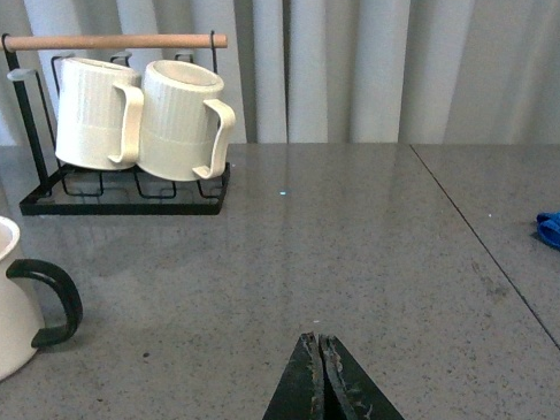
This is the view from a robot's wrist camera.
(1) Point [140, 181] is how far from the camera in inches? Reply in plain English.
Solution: Roughly 22.1 inches.
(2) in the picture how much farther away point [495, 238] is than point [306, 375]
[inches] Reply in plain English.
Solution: It's 14.9 inches deeper.
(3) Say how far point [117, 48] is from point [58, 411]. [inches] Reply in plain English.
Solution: Close to 15.9 inches.
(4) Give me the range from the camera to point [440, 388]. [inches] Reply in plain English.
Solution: Around 11.2 inches.
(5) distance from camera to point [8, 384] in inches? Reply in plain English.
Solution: Depth: 11.1 inches.
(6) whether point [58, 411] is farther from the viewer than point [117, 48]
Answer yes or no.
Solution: no
